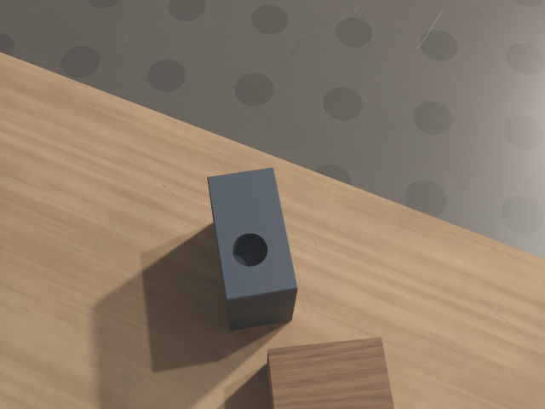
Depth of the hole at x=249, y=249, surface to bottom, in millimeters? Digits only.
14

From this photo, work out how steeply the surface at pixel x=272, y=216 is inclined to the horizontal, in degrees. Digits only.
0

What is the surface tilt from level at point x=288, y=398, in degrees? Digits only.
0

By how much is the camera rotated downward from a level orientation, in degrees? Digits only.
65

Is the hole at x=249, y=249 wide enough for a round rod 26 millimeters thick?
Nope.

